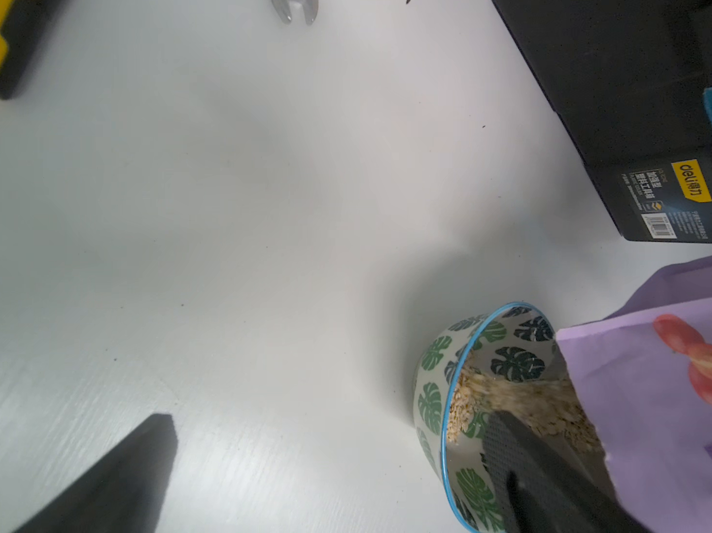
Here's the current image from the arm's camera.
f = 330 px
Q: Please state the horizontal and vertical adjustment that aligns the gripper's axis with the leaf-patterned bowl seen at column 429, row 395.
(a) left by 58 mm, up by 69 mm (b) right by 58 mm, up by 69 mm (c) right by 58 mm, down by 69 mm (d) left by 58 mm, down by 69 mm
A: c
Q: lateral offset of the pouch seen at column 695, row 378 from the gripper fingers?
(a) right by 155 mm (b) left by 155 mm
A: a
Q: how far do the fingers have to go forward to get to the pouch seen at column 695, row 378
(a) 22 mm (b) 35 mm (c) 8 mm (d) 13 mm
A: b
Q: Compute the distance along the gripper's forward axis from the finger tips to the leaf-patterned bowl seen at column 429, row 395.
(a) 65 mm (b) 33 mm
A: a
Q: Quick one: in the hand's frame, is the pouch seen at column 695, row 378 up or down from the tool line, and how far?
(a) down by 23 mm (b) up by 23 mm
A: a
